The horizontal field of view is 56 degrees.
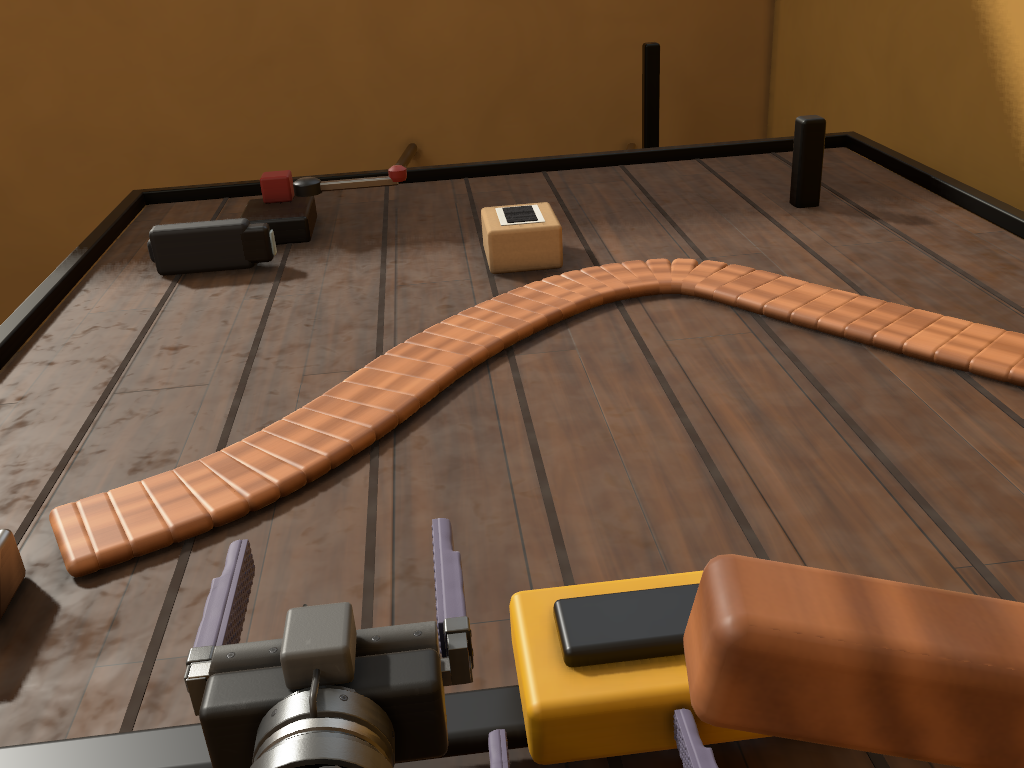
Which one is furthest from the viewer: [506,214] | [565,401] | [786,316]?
[506,214]

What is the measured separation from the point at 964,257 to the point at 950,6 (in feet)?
3.00

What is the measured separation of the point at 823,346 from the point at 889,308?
0.447 feet

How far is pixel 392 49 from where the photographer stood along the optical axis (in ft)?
10.52

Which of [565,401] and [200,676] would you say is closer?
[200,676]

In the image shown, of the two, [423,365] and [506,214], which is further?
[506,214]

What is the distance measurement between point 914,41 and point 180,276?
1847 mm

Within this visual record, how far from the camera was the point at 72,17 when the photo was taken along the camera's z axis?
3064 mm

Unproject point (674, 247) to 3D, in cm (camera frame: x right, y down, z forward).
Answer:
(29.8, -25.0, 175.9)

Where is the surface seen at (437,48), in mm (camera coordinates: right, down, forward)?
(-250, -1126, 3221)

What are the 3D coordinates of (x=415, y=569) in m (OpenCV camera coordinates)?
(-0.094, 0.181, 0.936)

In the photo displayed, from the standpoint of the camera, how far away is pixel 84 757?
26.83 inches

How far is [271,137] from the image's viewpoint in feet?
10.79

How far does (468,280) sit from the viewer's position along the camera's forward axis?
1.66 m

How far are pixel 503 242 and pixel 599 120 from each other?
6.192 ft

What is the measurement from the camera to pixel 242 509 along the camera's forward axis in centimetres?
102.5

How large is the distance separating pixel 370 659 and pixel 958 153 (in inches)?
86.66

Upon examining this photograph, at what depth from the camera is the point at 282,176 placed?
1.97 metres

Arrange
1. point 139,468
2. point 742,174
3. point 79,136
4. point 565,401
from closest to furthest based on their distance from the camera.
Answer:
point 139,468
point 565,401
point 742,174
point 79,136

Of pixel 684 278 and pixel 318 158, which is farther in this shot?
pixel 318 158

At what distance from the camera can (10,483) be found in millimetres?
1129

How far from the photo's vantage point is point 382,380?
127.2 centimetres

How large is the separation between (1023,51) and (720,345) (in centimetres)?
114.9
